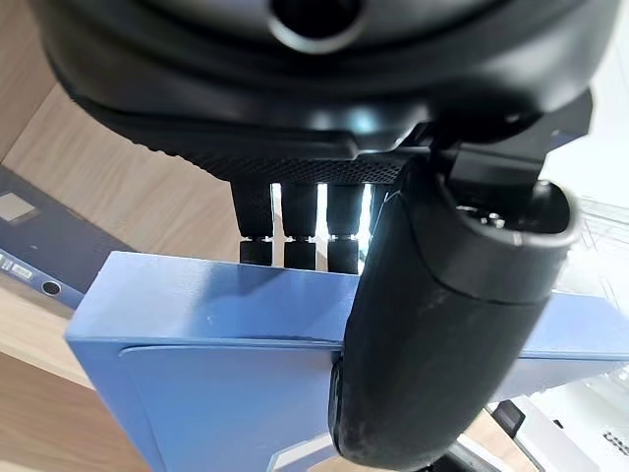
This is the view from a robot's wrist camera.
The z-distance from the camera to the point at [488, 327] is 2.7 inches.
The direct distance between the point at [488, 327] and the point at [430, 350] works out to 0.6 inches.
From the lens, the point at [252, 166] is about 3.6 inches away.
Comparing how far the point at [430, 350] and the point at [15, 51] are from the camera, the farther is the point at [15, 51].
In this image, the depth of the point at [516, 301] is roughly 2.5 inches.
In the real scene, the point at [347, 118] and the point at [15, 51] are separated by 20.4 inches, point to point.
